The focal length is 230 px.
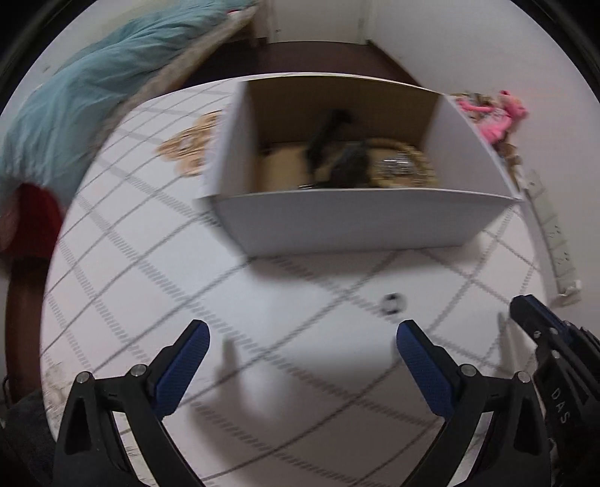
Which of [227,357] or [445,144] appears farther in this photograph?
[445,144]

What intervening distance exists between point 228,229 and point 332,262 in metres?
0.073

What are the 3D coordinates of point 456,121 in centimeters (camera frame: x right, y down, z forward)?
(12.8, -11.0, 13.5)

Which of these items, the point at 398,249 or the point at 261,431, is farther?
the point at 398,249

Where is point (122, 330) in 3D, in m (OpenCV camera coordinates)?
(-0.140, 0.059, 0.132)

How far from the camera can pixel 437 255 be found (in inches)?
6.17

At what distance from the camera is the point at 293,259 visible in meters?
0.156

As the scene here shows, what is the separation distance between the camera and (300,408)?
0.118 meters

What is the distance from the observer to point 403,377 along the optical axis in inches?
4.87

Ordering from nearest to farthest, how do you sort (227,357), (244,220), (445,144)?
(244,220), (227,357), (445,144)

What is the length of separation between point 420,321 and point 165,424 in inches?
7.68

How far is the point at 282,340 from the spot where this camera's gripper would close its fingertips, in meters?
0.022

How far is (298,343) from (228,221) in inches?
3.25

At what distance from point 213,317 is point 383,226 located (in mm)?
120

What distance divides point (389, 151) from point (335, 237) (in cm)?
12.6

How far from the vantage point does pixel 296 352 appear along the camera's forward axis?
132 millimetres

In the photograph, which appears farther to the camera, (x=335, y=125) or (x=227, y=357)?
(x=335, y=125)

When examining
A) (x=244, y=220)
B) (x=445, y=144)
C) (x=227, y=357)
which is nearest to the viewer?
(x=244, y=220)

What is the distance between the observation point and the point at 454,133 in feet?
0.463

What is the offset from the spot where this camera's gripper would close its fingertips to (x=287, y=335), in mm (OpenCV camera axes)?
(-9, 15, 6)

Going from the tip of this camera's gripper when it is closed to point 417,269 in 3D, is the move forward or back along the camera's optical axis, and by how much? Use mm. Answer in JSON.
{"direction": "forward", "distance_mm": 22}

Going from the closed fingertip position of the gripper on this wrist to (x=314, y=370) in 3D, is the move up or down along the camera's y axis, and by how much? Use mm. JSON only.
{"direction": "down", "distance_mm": 36}

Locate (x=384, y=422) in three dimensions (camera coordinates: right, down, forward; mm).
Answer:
(53, 108, 112)

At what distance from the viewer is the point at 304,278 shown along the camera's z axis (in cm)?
15.1

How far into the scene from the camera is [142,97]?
31.4 cm

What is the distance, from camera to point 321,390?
0.122 metres

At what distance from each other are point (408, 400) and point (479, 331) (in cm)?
7.8
